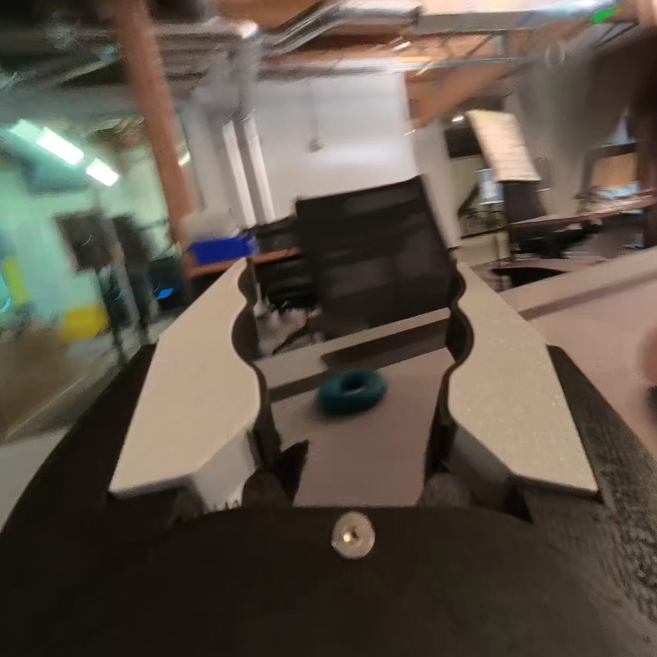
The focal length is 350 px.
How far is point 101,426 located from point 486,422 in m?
0.076

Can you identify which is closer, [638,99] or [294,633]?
[294,633]

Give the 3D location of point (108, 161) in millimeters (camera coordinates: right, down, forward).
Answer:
(-2592, -2023, 4250)

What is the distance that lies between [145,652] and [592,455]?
2.87 inches

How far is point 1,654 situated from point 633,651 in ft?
0.246

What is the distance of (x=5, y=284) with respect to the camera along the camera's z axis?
4.082 m

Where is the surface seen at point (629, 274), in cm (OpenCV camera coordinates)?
(57.6, -10.6, 61.5)

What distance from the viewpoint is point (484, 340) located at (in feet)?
0.294

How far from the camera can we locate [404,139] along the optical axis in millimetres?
4641

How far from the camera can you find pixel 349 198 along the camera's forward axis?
1.017 m

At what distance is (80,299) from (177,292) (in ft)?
6.050

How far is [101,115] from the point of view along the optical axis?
10.950 ft

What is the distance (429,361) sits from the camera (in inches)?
17.25

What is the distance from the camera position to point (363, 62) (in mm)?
4179

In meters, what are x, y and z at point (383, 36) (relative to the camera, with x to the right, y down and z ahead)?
(0.658, -3.466, 3.791)

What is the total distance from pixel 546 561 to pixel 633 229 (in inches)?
161.63

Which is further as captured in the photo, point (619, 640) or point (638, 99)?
point (638, 99)

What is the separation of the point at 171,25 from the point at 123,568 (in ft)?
11.042

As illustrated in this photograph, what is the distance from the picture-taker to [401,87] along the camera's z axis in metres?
4.508

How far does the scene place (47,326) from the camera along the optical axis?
11.199 ft
